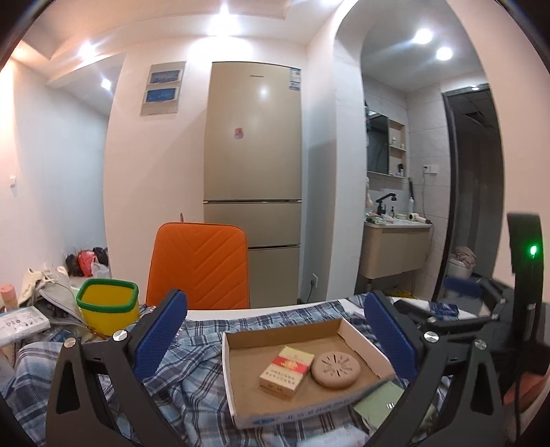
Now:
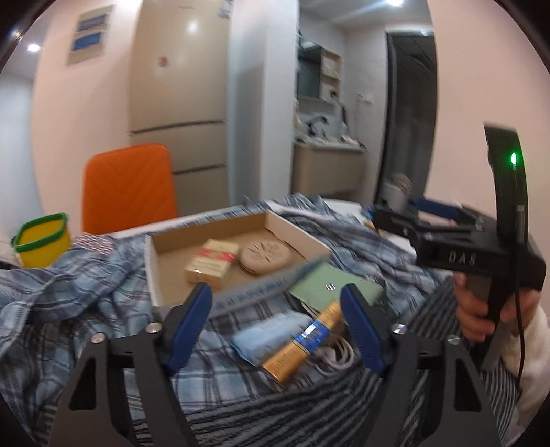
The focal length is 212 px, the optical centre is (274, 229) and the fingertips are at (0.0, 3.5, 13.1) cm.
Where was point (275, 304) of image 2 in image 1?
[339, 415]
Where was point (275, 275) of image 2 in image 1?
[343, 392]
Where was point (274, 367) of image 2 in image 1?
out of view
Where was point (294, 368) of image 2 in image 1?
out of view
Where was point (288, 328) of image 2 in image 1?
[347, 443]
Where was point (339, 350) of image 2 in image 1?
out of view
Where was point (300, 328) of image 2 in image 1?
[357, 443]
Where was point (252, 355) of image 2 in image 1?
out of view
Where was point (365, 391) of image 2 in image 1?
out of view
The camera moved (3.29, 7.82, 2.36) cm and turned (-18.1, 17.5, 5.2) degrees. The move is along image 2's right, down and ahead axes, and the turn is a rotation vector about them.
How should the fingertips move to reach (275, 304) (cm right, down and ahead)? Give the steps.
Match in image 1: (339, 415)
Lens distortion: too large to triangulate
Depth ≈ 26.1 cm
Right of the camera ≈ 0.2 cm
Down from the camera ≈ 9.6 cm
Offset = (right, down, depth) - fingertips = (0.2, 9.6, 26.1) - (0.0, 3.5, 13.1) = (0.2, 6.1, 13.0) cm
Between the fingers? no
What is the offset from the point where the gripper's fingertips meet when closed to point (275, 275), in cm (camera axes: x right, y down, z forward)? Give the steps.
Match in image 1: (343, 392)
Lens distortion: too large to triangulate
Depth ≈ 24.9 cm
Right of the camera = (x - centre x) × depth / focal length = (275 - 274) × 24.9 / 212 = 0.1 cm
Down from the camera = (y - centre y) × depth / focal length = (275 - 229) × 24.9 / 212 = 5.4 cm
Offset = (right, down, depth) - fingertips = (0.1, 5.4, 24.9) - (0.0, 3.5, 13.1) = (0.1, 1.9, 11.8) cm
Between the fingers? no
